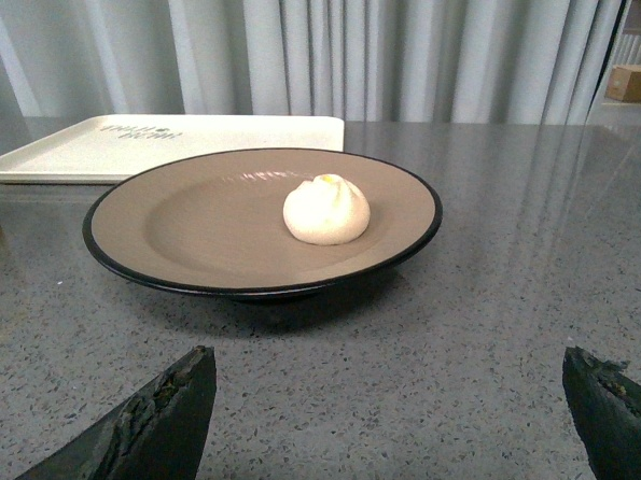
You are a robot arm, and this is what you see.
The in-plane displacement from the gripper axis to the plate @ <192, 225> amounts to 11 cm to the left and 6 cm down.
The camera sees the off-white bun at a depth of 27 cm.
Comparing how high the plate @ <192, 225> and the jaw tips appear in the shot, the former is higher.
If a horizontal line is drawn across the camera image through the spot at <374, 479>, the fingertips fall above it.
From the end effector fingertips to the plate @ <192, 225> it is 23 cm.
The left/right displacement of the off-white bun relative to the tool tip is 2 cm to the left.
